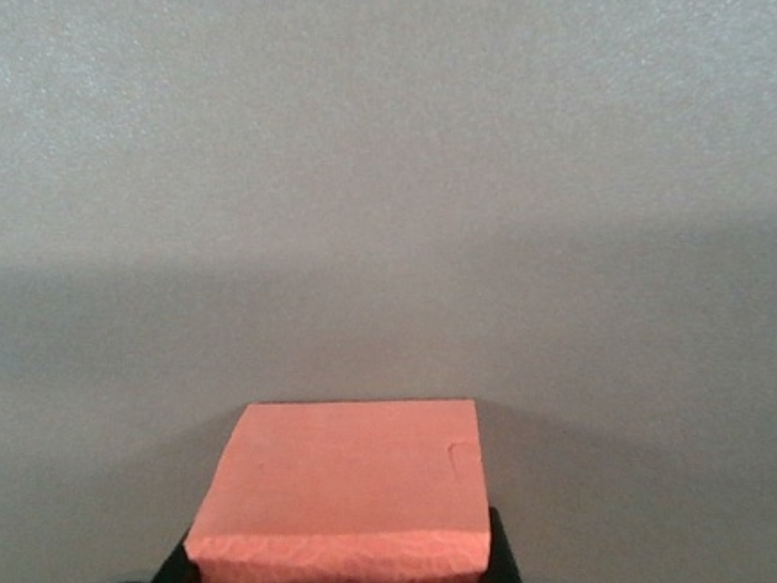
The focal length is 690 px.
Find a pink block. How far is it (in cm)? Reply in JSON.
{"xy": [339, 541], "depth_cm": 12.8}
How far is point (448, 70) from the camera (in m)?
0.166
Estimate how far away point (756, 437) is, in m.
0.179
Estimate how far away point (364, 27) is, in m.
0.165
